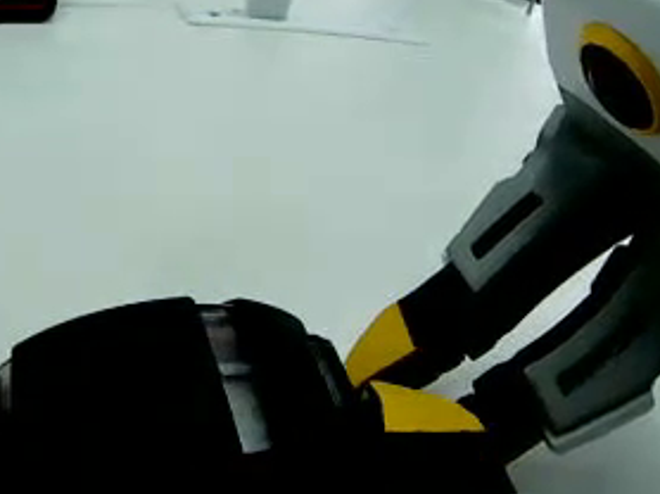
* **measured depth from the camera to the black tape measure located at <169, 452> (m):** 0.08
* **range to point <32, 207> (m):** 0.20
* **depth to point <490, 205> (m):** 0.16
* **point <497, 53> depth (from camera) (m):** 0.69
